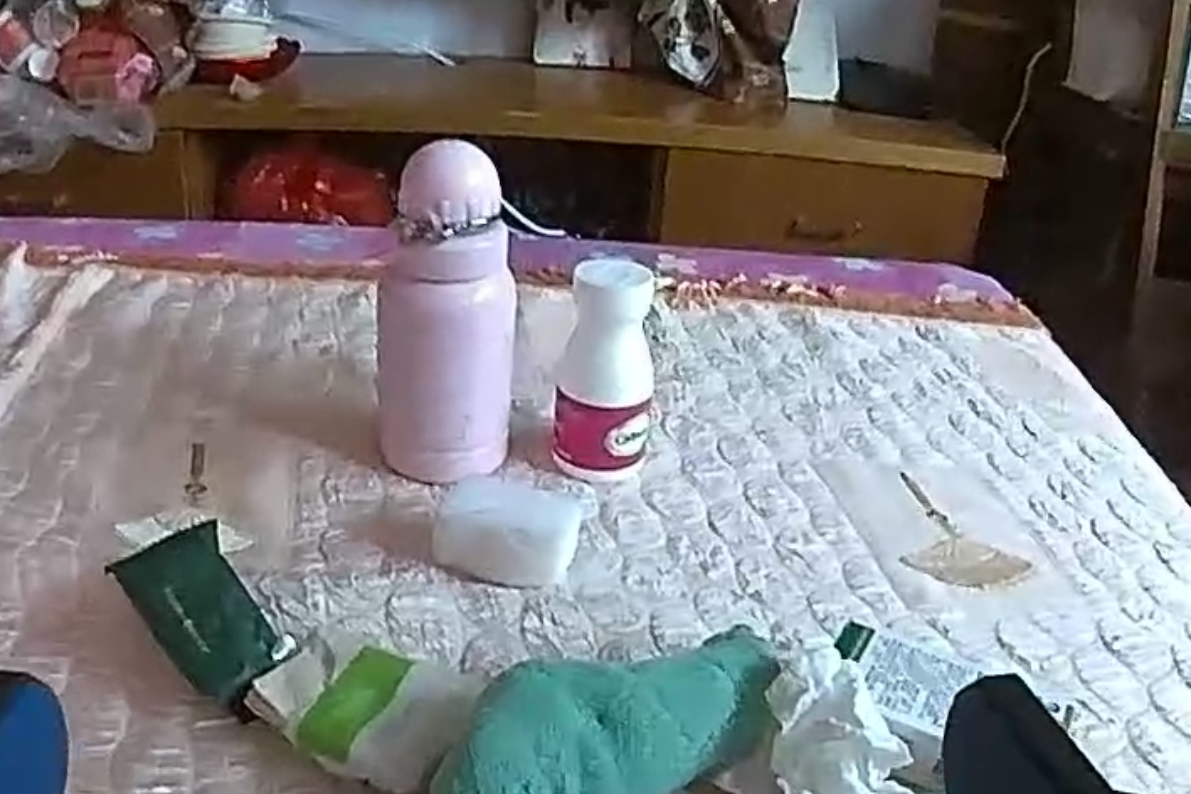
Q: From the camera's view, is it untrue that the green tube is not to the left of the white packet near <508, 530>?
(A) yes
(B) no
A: (A)
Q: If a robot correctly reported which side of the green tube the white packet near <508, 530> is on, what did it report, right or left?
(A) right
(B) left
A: (A)
